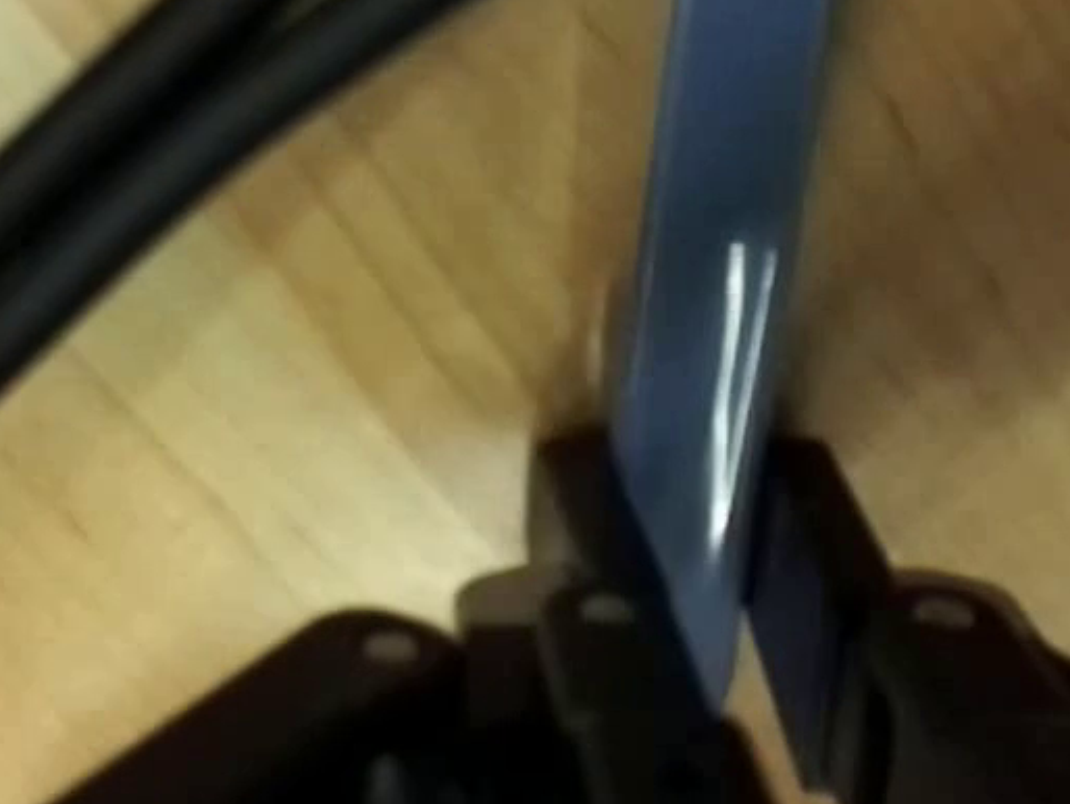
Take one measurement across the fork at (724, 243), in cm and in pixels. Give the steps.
Actual span ≈ 1.6 cm
Edge pixels: (639, 230), (796, 255)
Span in pixels = √((796 - 639)² + (255 - 230)²) = 159 px
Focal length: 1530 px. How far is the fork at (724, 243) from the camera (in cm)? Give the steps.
Distance from the camera = focal length · actual span / span in pixels = 1530 · 1.6 / 159 = 15.4 cm
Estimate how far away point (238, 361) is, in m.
0.17
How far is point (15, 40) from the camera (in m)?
0.16
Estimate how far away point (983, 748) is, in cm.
10.2
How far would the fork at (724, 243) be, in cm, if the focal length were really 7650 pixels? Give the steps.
Distance from the camera = focal length · actual span / span in pixels = 7650 · 1.6 / 159 = 77.0 cm
